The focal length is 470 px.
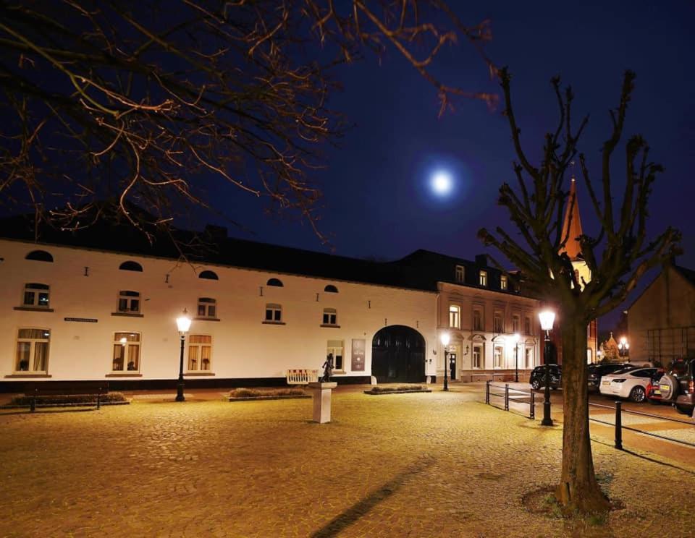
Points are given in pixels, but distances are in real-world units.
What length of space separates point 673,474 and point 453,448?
13.0 feet

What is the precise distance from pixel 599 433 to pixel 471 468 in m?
5.67

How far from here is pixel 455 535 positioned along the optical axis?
544 centimetres

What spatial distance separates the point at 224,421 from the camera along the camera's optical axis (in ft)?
44.3

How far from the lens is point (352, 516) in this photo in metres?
6.02

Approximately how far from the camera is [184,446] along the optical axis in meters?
10.0

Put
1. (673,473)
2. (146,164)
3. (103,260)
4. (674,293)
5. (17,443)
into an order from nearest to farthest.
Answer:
(146,164)
(673,473)
(17,443)
(103,260)
(674,293)

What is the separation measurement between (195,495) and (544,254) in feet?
20.3

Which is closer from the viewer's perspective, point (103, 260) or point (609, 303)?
point (609, 303)

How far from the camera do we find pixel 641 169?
7.03 meters

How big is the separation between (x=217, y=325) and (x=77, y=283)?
21.7 ft

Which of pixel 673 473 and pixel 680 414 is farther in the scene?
pixel 680 414

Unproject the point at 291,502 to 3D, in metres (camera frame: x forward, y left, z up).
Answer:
(6.53, 0.77, -3.22)

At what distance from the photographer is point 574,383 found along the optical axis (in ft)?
22.0

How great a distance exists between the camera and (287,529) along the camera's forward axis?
5539 millimetres

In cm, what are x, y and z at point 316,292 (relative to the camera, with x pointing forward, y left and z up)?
(2766, 180, -138)

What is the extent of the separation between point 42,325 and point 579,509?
21.2 metres

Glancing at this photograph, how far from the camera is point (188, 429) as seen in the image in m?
12.2

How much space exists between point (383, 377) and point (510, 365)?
13938 mm

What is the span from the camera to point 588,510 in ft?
20.4

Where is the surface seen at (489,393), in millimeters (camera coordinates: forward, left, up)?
(19016, -5691, -5021)

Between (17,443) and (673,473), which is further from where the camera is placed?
(17,443)

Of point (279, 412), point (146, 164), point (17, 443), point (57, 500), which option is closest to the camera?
point (146, 164)
